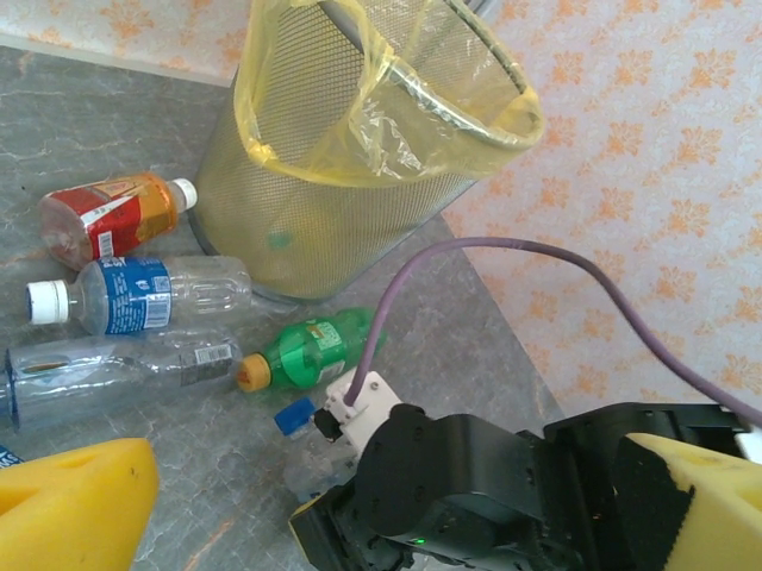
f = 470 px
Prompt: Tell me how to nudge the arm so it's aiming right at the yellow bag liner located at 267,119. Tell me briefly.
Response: The move is 3 inches to the left and 1 inch up.

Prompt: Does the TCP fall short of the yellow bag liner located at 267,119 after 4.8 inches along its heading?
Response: Yes.

